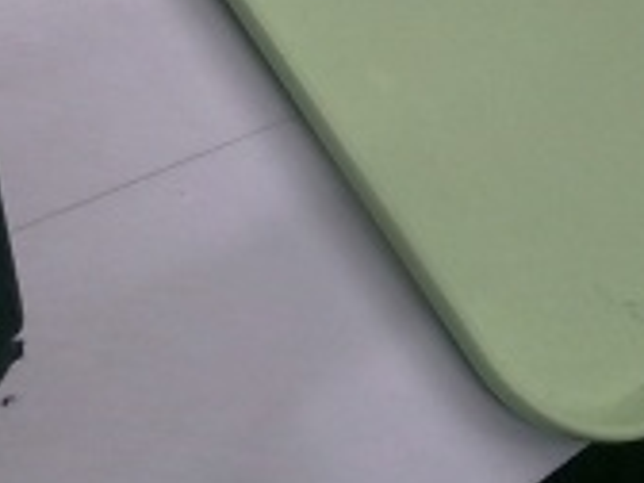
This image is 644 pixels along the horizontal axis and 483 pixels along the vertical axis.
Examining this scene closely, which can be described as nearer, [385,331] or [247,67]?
[385,331]

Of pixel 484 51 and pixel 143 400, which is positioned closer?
pixel 143 400

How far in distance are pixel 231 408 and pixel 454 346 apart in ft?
0.18

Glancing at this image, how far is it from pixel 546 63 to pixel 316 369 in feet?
0.39

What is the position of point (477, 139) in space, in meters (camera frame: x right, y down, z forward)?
(0.042, -0.027, 0.223)

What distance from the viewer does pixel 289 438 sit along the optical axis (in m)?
0.18

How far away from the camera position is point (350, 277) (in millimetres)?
200

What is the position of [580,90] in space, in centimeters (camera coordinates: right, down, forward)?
(7.6, -4.4, 24.1)

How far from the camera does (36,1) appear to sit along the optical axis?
211mm

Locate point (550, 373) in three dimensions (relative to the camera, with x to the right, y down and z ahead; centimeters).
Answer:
(5.5, 3.2, 19.8)

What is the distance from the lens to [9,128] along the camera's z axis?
7.64 inches

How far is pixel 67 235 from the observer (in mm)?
187

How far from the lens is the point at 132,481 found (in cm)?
16.7

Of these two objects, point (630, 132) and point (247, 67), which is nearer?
point (247, 67)

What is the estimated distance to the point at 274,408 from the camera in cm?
18.1

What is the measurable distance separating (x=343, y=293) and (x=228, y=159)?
4.4cm

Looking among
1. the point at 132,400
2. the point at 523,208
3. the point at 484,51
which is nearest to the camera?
the point at 132,400

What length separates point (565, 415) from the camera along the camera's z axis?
0.609 ft

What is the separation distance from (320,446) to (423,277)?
0.152 ft

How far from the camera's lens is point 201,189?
20.0 cm

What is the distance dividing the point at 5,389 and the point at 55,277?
0.03 meters

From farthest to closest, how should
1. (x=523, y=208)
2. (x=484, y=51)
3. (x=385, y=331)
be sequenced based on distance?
(x=484, y=51), (x=523, y=208), (x=385, y=331)
